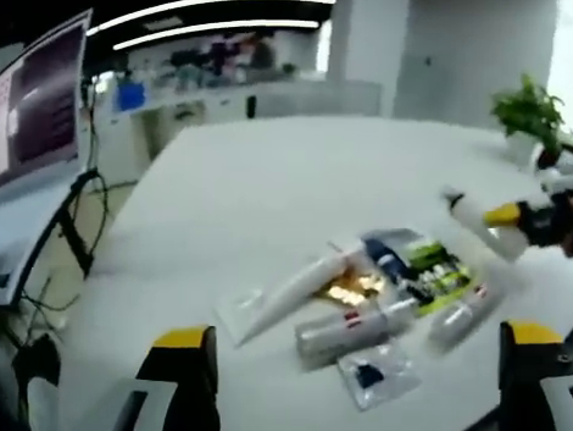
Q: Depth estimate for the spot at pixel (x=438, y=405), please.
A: 15 centimetres
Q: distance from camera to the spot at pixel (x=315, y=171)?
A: 57 centimetres
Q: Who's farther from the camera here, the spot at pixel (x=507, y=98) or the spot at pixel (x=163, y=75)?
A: The spot at pixel (x=163, y=75)
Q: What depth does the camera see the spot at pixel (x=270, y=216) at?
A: 42 centimetres
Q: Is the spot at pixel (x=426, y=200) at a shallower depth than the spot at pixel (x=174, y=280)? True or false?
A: False
